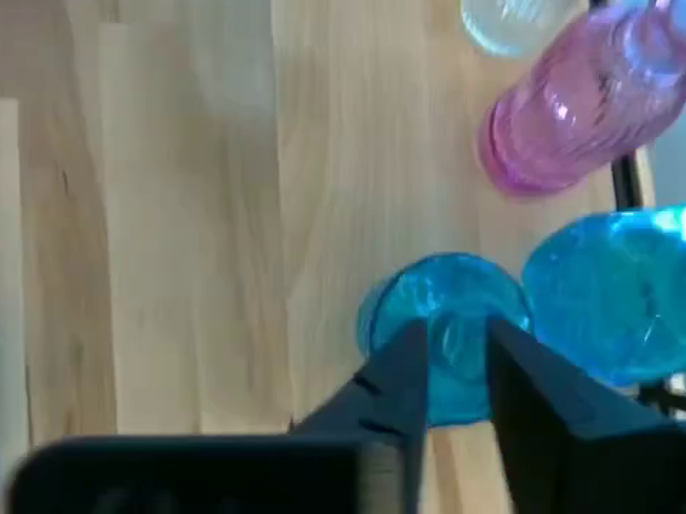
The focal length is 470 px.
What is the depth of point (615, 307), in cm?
17.9
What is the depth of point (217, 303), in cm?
27.6
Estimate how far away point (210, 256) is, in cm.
27.8
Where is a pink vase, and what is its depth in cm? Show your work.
Pixel: (599, 97)
Edge pixels: (558, 36), (657, 135)
Apparent span = sqrt((657 - 558)^2 + (135 - 36)^2) = 140 px
Real span ≈ 5.8 cm
Depth = focal length * real span / apparent span = 470 * 5.8 / 140 = 19.5 cm
